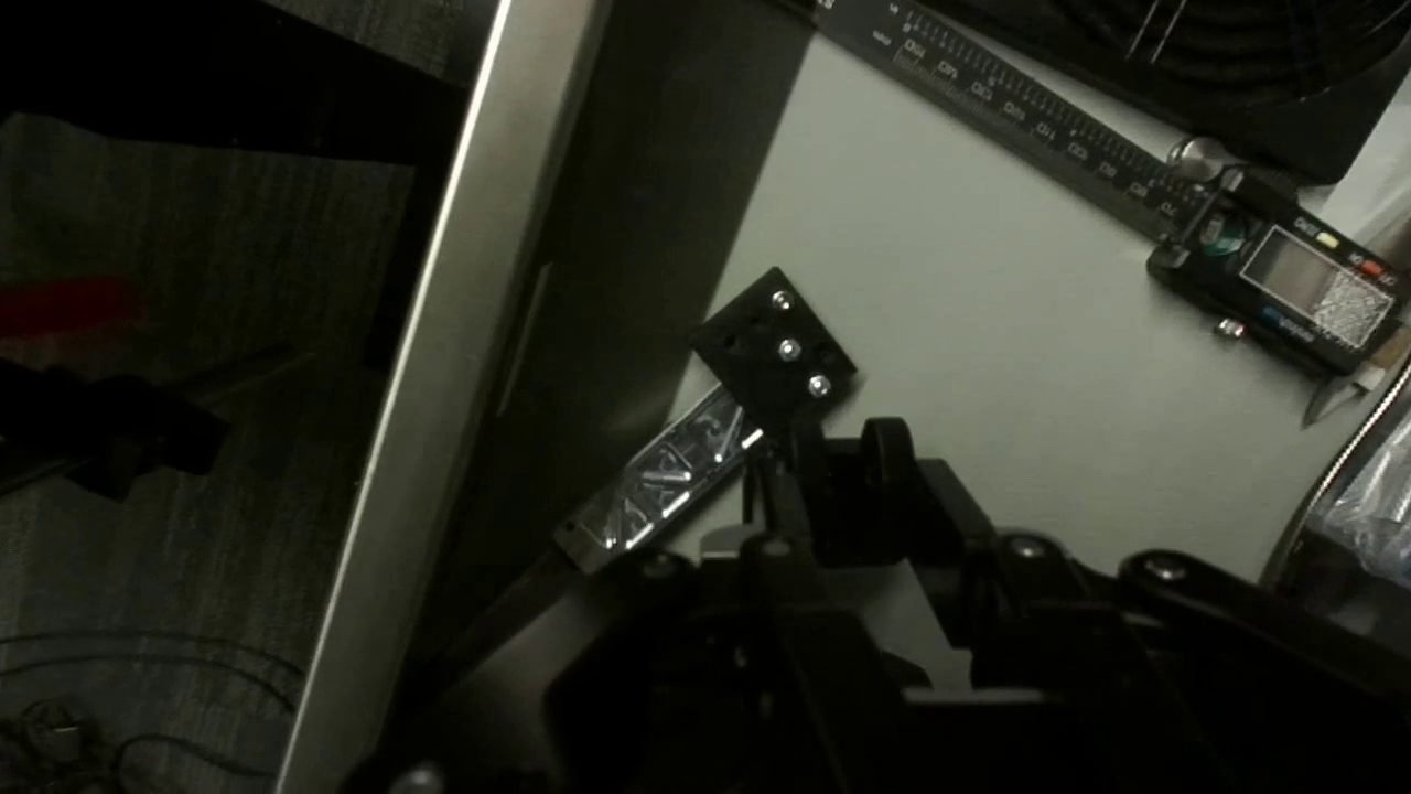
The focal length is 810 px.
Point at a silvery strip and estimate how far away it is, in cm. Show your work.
Location: (661, 480)
Edges: (573, 563), (742, 411)
Apparent size = sqrt((742 - 573)^2 + (563 - 411)^2) = 227 px
Real size ≈ 6.3 cm
Depth = focal length * real size / apparent size = 810 * 6.3 / 227 = 22.5 cm
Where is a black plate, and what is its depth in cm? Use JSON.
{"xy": [772, 341], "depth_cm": 21.1}
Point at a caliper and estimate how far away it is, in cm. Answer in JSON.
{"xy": [1223, 243], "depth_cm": 20.9}
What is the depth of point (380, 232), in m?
1.012
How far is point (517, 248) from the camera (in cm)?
14.4
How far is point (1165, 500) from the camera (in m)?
0.237
